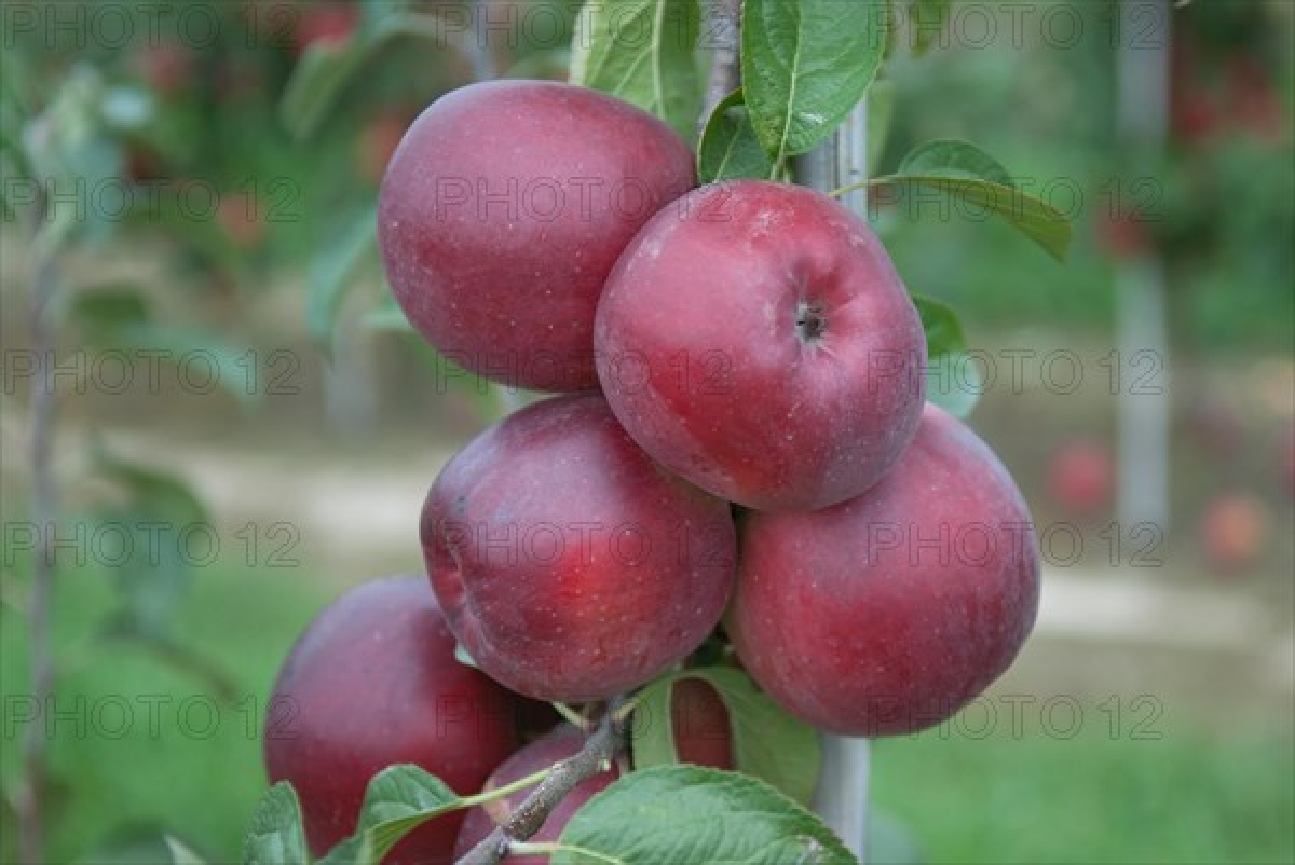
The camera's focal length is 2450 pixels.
Q: closer one? the cluster of red apple at (657, 458) / the blurred red apple in background at (1233, 531)
A: the cluster of red apple
Q: What's the range from the camera to the white support pole at (836, 747)?
A: 62.1 cm
Q: How far is it from the green leaf at (980, 190) over to the dark red apple at (762, 346)?
A: 8.7 cm
Q: Depth to the green leaf at (980, 190), please.
A: 58.4 cm
Q: The blurred red apple in background at (1233, 531) is how far from the cluster of red apple at (657, 458)?
A: 186.2 cm
Q: Which has more distance from the camera: the dark red apple at (762, 346) or pixel (1255, 538)?
A: pixel (1255, 538)
Q: At what distance from the camera does pixel (816, 218) appear?
A: 53.8 cm
Q: what is distance of pixel (544, 600) to the camera
A: 56.4 cm
